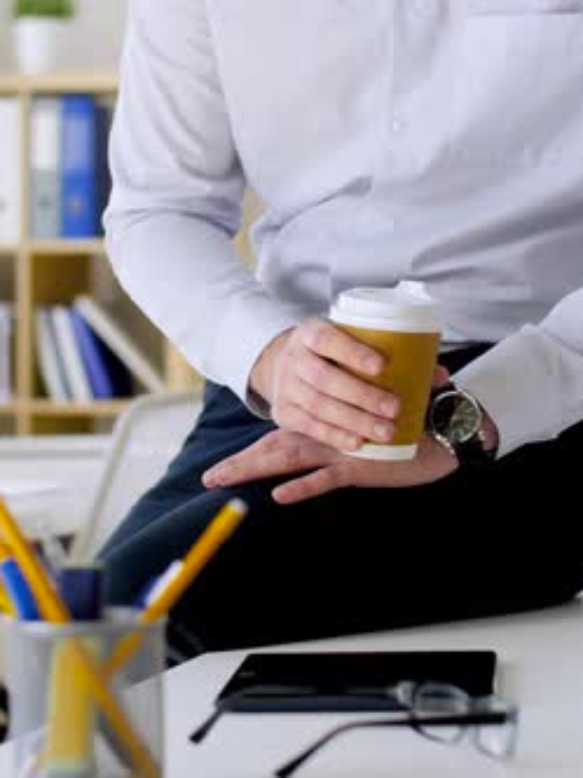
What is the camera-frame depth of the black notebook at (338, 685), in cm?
122.2
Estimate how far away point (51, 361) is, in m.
5.652
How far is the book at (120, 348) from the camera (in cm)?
553.5
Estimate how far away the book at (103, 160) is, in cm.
557.0
